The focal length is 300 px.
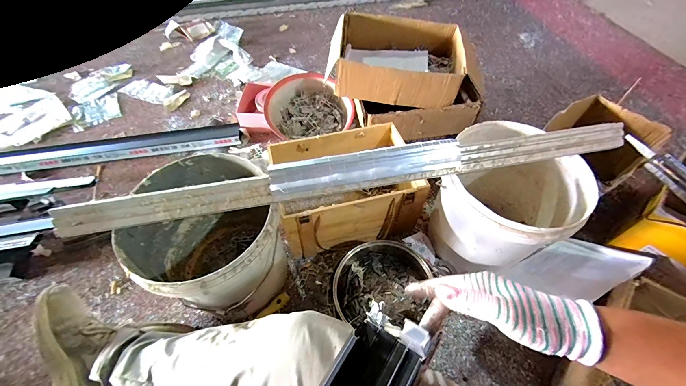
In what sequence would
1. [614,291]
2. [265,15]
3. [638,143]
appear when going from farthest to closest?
[265,15], [638,143], [614,291]

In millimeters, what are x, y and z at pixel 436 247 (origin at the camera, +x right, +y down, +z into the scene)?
(265, 155, 845)

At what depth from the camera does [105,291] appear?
799mm

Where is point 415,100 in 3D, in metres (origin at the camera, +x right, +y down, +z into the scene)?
(0.230, -0.290, 0.940)

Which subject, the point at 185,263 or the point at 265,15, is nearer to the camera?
the point at 185,263

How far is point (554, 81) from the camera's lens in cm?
140.3

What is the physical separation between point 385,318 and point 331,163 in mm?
287

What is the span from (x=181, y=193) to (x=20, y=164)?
41.15 inches

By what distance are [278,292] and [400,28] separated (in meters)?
0.946

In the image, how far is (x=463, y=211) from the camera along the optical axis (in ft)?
2.077

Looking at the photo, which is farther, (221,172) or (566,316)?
(221,172)

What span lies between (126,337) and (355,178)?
552 mm

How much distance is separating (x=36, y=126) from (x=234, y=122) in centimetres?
83.1

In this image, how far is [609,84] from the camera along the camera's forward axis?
1359 mm

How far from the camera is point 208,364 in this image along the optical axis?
450 millimetres

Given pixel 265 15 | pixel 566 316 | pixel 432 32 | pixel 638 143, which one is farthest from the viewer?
pixel 265 15

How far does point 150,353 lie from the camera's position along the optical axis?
1.768 feet

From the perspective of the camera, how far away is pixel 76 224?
0.520m

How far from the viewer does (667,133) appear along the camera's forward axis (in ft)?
2.680

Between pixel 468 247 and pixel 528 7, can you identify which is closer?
pixel 468 247

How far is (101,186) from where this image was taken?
1031 millimetres

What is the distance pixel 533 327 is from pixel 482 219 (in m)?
0.357

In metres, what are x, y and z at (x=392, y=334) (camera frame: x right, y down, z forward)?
(0.059, 0.168, 0.355)
